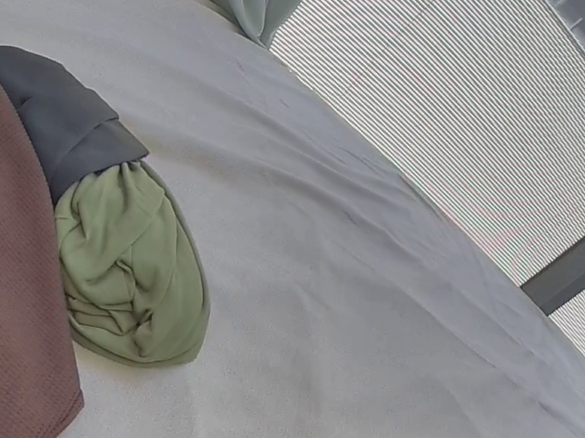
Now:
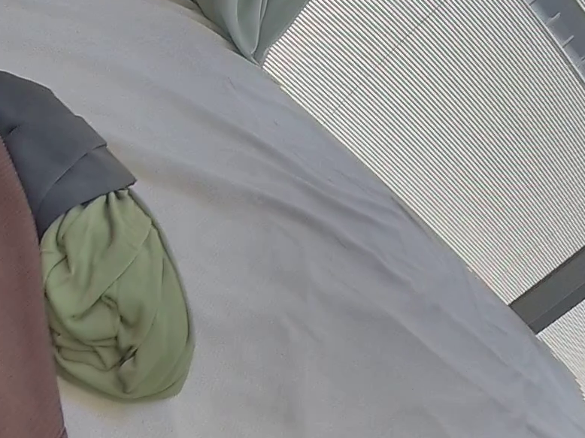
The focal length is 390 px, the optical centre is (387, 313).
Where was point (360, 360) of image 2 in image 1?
[374, 333]
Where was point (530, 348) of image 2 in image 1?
[541, 328]
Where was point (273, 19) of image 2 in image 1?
[278, 2]
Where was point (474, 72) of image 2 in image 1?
[482, 54]
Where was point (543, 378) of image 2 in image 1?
[555, 358]
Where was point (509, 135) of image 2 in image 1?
[517, 117]
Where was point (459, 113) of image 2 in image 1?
[467, 95]
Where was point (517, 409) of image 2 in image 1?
[529, 388]
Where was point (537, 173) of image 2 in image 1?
[546, 155]
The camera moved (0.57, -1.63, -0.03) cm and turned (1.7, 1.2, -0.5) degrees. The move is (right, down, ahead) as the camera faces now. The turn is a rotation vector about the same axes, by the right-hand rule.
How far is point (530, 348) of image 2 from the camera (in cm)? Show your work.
Match in image 1: (541, 328)
Lens distortion: too large to triangulate
Depth ≈ 120.9 cm
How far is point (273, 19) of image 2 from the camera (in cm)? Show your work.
Match in image 1: (278, 2)
Lens distortion: too large to triangulate
Depth ≈ 84.2 cm
